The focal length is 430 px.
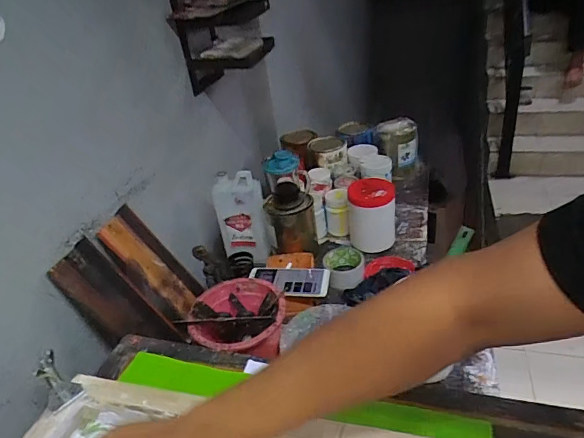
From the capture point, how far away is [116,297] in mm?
670

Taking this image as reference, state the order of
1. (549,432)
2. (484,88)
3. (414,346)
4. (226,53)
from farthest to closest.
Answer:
(484,88) → (226,53) → (549,432) → (414,346)

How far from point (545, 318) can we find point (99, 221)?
0.645 meters

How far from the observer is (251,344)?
0.613 metres

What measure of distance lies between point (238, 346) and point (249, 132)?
2.263 ft

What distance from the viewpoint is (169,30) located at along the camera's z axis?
899 mm

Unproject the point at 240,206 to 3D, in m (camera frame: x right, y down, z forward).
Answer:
(-0.111, -0.026, 0.910)

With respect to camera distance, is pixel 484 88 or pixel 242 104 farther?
pixel 484 88

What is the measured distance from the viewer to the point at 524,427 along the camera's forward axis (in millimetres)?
444

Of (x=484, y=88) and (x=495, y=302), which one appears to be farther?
(x=484, y=88)

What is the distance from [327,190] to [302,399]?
2.332 ft

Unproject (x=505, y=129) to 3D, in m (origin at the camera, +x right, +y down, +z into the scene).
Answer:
(1.195, -0.499, 2.386)

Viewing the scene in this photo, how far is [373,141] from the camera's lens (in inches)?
47.90

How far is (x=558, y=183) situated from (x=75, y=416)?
2758mm

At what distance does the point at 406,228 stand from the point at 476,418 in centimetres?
60.6

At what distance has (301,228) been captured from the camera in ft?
3.108

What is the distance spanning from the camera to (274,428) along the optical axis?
33.7 centimetres

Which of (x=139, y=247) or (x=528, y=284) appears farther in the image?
(x=139, y=247)

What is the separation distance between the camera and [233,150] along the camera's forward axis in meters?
1.239

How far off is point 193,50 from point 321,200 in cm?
44.6

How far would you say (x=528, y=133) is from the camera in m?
2.354

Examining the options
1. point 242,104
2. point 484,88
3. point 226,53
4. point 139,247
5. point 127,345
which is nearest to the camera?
point 127,345

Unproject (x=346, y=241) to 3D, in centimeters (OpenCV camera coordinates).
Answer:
(12.9, 5.2, 101.2)
